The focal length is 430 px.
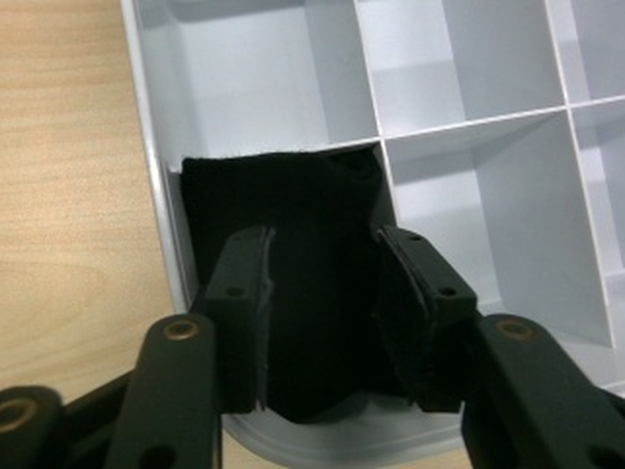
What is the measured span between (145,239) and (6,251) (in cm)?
5.3

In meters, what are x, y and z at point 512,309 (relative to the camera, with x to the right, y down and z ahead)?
(0.083, 0.032, 0.183)

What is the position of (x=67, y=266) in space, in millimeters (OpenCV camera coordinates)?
(-97, 13, 160)

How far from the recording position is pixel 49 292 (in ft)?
0.520

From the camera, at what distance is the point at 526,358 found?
6.4cm

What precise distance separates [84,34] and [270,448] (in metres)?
0.168

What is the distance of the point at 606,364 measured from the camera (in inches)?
5.01

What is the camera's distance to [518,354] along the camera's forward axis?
64 mm

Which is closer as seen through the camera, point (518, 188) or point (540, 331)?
point (540, 331)

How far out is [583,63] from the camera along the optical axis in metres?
0.201

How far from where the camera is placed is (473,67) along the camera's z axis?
0.177 meters

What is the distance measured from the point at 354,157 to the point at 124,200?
0.316 ft

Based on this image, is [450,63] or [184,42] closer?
[184,42]

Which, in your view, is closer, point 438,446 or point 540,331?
point 540,331

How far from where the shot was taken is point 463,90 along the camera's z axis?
0.615ft

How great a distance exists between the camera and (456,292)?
0.076m

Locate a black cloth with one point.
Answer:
(299, 196)

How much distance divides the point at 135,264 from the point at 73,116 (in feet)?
0.210
